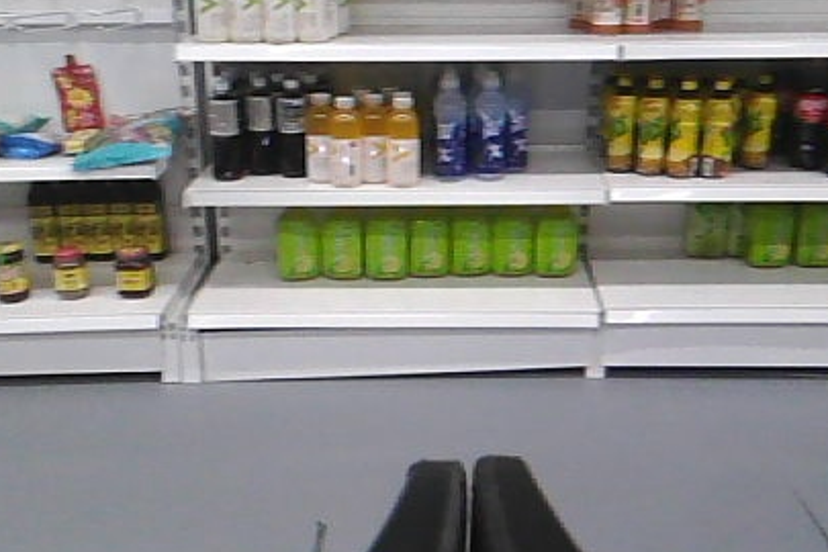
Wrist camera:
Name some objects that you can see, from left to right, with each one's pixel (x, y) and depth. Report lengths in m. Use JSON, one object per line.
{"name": "small jar", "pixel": [70, 266], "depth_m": 2.216}
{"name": "red snack bag", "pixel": [76, 84], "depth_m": 2.273}
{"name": "small jar", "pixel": [135, 270], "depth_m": 2.208}
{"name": "pale yellow bottle", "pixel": [373, 113], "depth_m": 2.069}
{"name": "yellow bottle", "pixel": [403, 125], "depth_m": 2.059}

